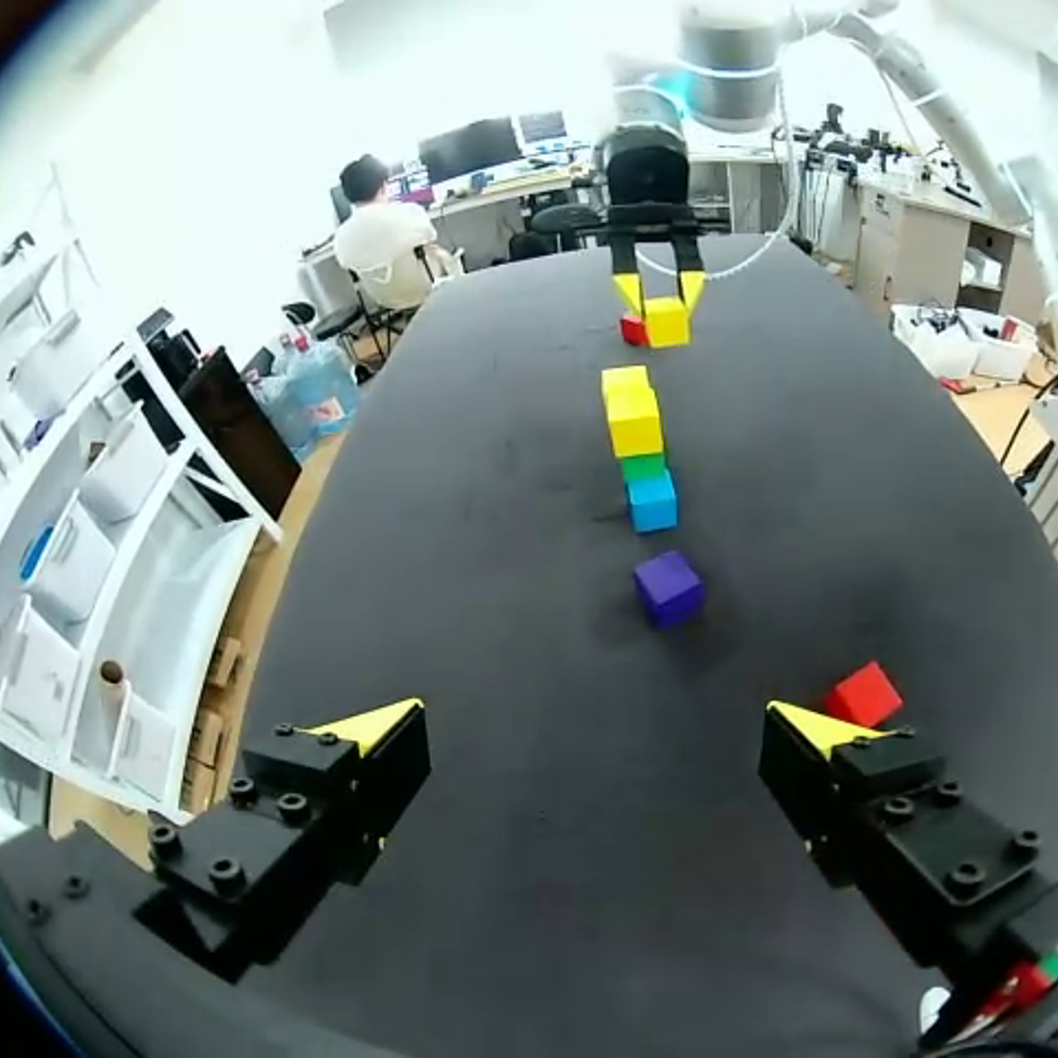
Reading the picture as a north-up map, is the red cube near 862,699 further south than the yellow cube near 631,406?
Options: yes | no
yes

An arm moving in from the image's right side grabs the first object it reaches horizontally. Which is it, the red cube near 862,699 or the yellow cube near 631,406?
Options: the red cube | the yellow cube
the red cube

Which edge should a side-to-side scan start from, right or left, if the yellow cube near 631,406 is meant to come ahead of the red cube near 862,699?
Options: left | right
left

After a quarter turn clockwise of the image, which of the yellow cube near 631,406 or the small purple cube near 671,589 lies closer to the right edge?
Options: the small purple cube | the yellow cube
the yellow cube

